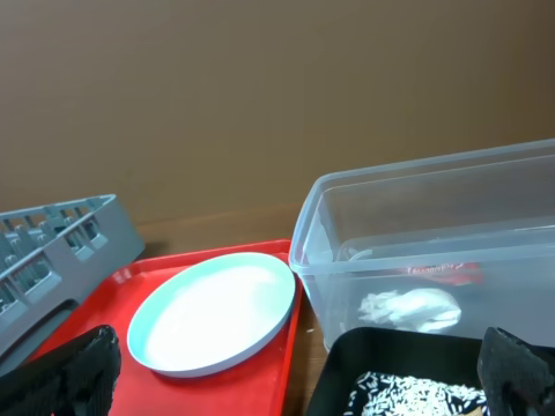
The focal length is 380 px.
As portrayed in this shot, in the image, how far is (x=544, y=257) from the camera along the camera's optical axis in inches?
8.83

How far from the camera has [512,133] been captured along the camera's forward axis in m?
0.52

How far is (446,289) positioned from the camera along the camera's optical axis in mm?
254

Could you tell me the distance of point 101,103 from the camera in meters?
0.65

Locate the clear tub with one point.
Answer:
(315,250)

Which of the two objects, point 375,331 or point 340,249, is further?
point 340,249

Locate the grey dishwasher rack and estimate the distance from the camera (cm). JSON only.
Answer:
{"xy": [27, 231], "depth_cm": 64.9}

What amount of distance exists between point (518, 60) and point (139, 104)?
576 millimetres

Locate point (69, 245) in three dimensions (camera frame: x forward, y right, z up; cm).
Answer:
(51.4, -27.6, -5.0)

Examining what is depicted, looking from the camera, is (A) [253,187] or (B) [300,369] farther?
(A) [253,187]

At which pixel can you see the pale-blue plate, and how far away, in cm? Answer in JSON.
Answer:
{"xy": [211, 312], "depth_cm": 42.4}

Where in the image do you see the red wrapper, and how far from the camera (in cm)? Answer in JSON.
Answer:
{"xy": [441, 274], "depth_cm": 24.9}

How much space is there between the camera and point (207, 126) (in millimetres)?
628

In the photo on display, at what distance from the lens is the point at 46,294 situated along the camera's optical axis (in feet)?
1.54

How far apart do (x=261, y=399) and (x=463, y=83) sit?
1.559 feet

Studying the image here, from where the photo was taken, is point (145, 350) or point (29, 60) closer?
point (145, 350)

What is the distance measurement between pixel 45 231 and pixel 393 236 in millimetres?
576

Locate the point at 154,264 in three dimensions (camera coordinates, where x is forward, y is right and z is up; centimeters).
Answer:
(55.4, -17.7, -8.1)

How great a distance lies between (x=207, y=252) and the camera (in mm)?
533

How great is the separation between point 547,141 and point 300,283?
0.29 metres

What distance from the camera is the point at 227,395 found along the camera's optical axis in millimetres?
317
